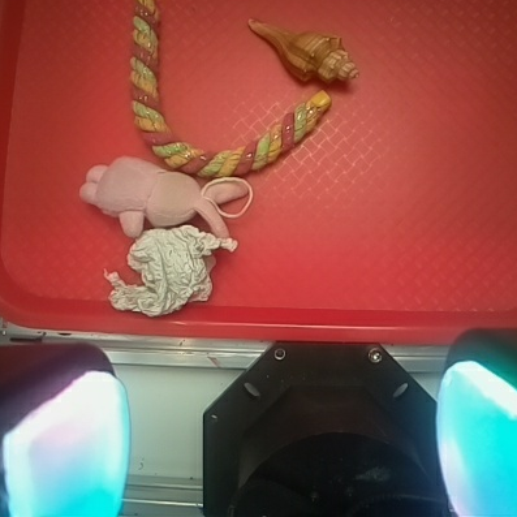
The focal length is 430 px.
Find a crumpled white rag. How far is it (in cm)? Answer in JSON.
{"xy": [168, 268], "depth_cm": 26.4}
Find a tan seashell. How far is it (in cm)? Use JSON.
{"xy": [305, 52], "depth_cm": 28.6}
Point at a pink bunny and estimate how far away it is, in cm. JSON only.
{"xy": [149, 192], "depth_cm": 26.4}
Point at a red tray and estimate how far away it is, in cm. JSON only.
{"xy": [448, 154], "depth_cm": 29.2}
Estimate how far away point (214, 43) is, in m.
0.301
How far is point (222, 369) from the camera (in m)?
0.286
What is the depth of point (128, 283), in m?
0.292
